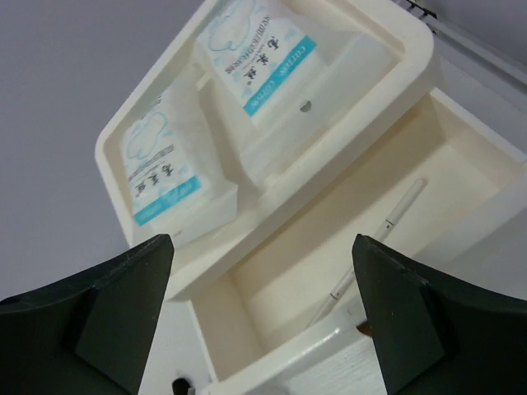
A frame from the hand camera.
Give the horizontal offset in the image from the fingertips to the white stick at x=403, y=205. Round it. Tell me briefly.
4 in to the right, more or less.
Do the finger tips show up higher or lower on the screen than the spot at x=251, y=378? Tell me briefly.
In the photo, the finger tips appear higher than the spot at x=251, y=378.
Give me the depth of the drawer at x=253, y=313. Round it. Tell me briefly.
12 in, roughly.
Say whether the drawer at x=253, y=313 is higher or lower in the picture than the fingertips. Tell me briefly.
In the picture, the drawer at x=253, y=313 appears lower than the fingertips.
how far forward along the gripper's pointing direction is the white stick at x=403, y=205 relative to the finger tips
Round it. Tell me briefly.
The white stick at x=403, y=205 is 3 in ahead.
